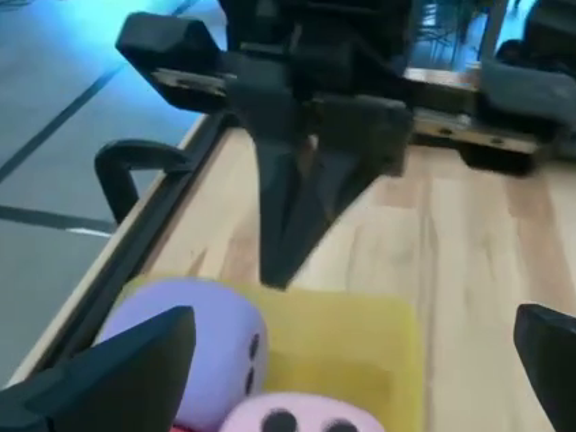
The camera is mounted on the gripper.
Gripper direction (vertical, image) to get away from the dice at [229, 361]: up.
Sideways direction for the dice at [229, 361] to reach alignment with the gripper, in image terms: right.
